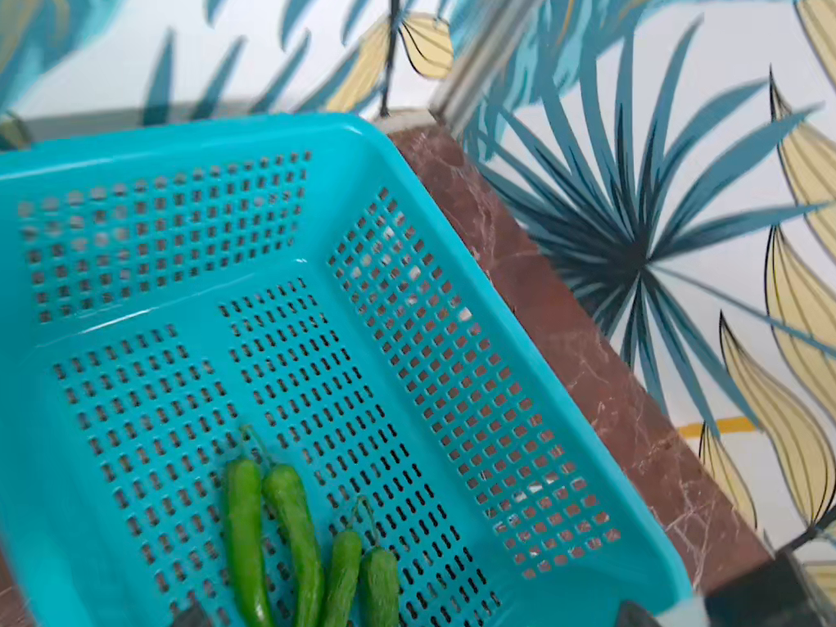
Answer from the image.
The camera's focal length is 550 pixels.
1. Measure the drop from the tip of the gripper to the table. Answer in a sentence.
The tips are 234 mm up.
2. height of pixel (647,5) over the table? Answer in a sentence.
It's 197 mm up.
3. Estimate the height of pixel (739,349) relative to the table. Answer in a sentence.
It's 65 mm up.
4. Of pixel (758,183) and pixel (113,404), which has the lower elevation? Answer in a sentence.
Pixel (113,404) is lower.
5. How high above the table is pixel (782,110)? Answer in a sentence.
It's 217 mm up.
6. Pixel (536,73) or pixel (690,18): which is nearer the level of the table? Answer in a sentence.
It's pixel (536,73).
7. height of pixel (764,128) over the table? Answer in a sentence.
It's 200 mm up.
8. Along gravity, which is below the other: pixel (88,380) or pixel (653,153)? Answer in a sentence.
It's pixel (88,380).
